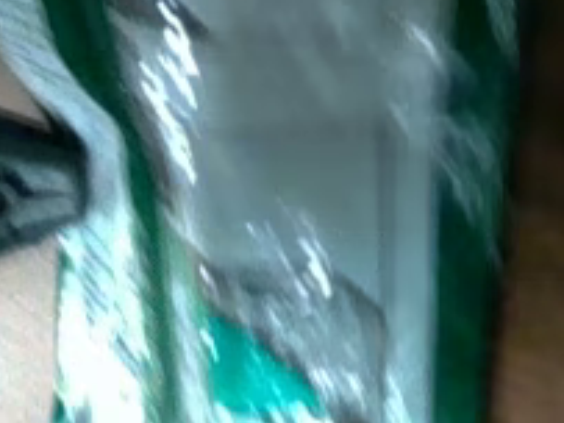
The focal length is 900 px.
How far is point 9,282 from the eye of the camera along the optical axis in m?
0.264

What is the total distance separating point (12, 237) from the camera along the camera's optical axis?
194 millimetres

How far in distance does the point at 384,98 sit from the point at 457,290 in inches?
0.88

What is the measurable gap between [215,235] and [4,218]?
0.103m

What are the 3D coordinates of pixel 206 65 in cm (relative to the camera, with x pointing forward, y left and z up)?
(9.1, 0.7, 1.5)

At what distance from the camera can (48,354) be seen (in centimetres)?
25.4

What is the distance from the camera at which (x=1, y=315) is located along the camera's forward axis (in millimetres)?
278

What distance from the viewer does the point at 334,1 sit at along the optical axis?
81 millimetres

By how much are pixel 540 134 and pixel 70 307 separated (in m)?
0.141

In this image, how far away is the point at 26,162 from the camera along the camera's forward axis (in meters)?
0.181

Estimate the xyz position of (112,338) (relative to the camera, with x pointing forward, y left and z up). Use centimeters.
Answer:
(19.2, 3.5, -2.6)

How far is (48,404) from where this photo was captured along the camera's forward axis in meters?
0.266

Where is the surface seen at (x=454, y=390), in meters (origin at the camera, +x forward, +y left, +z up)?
(0.098, -0.019, -0.020)

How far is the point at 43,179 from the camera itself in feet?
0.610

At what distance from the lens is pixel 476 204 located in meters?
0.089
